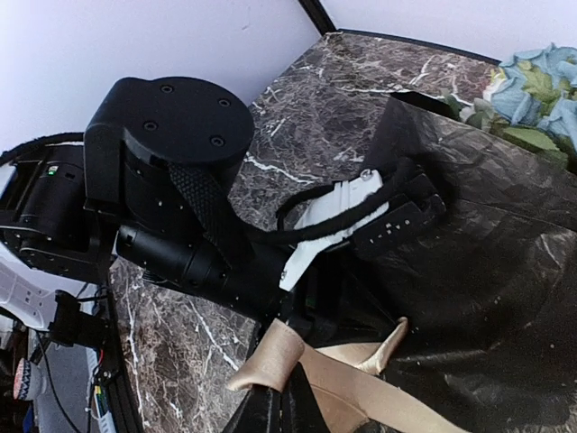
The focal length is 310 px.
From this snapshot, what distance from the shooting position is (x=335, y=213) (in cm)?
15.3

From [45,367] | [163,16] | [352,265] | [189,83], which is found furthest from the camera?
[45,367]

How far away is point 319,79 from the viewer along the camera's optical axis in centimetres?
49.4

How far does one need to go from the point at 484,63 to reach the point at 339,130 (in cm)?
23.1

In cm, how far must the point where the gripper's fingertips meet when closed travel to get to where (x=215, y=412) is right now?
28.2

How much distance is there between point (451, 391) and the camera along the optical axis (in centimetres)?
17.3

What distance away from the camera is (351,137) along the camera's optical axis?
0.388m

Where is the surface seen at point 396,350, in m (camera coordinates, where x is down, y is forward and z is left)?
(0.100, 0.207, -0.087)

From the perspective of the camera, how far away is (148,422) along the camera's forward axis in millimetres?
347

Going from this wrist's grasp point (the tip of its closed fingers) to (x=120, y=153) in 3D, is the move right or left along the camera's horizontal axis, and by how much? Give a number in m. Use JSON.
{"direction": "left", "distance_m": 0.064}

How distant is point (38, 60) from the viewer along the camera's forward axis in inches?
14.96

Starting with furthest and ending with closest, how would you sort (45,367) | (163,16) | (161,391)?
(45,367) → (163,16) → (161,391)

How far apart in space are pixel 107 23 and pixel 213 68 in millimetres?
228

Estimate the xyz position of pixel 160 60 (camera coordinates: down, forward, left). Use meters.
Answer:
(-0.293, 0.500, 0.226)

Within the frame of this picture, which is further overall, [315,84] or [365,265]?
[315,84]

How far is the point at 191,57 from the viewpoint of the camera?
525mm

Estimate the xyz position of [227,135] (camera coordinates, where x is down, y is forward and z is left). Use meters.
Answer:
(-0.032, 0.118, 0.021)

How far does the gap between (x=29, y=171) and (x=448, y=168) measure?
0.831 ft

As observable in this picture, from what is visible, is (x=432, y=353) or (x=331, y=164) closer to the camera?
(x=432, y=353)

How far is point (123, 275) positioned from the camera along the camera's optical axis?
0.554m

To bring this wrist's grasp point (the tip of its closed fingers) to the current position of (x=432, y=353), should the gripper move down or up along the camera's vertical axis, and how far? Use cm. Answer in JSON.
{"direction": "down", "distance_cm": 4.7}

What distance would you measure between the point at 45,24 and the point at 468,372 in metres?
0.719

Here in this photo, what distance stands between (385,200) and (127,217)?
125mm

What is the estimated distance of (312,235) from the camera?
5.85 inches

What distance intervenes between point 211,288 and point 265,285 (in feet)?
0.102

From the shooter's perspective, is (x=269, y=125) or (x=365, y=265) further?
(x=269, y=125)

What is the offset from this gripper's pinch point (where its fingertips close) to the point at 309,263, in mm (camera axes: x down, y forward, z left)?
(-27, 69, -15)
